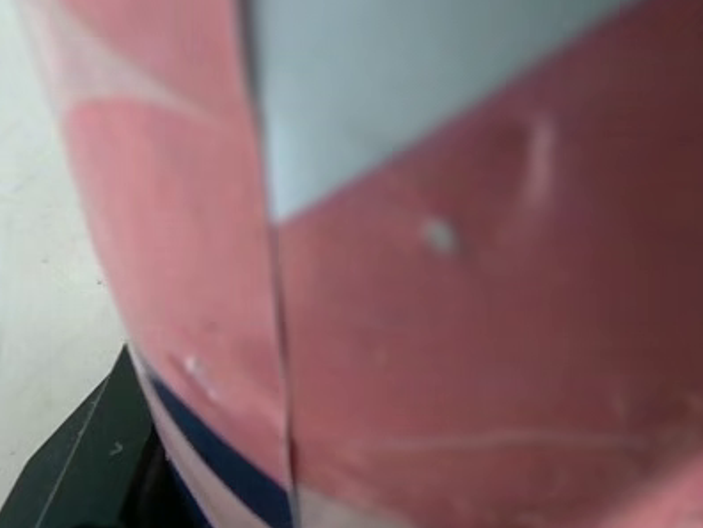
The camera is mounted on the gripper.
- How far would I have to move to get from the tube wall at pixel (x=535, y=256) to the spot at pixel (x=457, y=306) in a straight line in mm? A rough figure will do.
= 12
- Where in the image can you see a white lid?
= not in view
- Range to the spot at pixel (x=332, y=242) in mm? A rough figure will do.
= 63
